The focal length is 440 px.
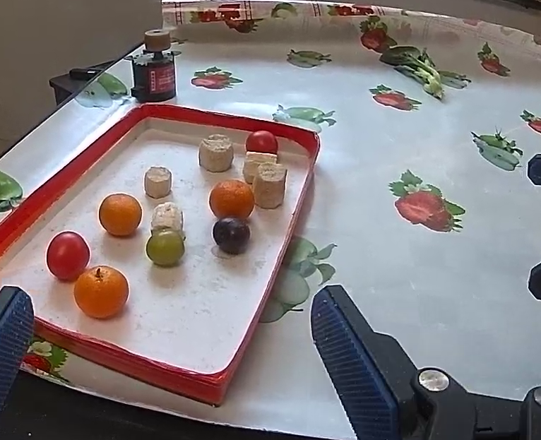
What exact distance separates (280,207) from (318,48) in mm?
509

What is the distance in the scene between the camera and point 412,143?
1.645 feet

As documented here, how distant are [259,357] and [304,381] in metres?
0.033

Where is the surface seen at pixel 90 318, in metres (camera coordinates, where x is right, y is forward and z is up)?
(-0.116, 0.264, -0.068)

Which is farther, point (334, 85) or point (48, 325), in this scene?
point (334, 85)

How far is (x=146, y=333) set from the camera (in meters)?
0.262

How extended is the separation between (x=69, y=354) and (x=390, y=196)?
0.312m

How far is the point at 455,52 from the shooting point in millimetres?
787

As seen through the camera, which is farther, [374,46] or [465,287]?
[374,46]

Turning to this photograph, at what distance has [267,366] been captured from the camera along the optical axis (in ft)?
0.849

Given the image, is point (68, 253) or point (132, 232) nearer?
point (68, 253)

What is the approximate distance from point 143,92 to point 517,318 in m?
0.497

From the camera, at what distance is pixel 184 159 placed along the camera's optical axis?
43.0 cm

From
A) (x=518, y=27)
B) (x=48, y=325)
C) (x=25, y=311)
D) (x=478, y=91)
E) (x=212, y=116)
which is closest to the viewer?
(x=25, y=311)

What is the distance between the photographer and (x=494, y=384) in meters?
0.253

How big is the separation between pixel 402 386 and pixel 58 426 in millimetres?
199

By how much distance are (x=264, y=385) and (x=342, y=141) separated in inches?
12.50

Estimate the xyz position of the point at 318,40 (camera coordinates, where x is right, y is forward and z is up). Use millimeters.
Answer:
(103, 786, 338)

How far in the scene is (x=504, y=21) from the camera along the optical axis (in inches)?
53.71

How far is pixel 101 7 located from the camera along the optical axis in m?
1.452

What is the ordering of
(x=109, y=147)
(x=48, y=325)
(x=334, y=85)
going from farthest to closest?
(x=334, y=85), (x=109, y=147), (x=48, y=325)

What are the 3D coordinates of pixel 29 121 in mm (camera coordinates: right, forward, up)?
(-1130, 1792, 458)

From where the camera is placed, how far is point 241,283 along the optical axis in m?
0.306
